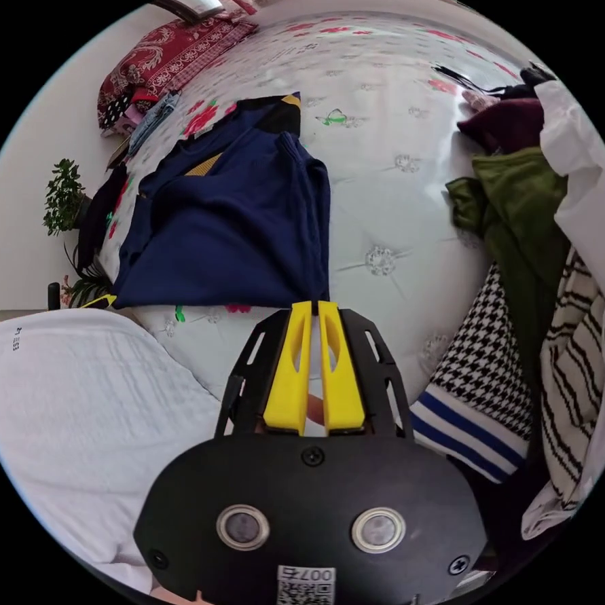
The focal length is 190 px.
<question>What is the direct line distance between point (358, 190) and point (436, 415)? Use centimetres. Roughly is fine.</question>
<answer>around 27 cm</answer>
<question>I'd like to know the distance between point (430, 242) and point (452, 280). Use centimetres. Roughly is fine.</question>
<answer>around 5 cm</answer>
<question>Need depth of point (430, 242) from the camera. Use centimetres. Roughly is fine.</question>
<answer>around 19 cm</answer>
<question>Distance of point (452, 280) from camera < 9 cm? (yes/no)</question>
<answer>no</answer>
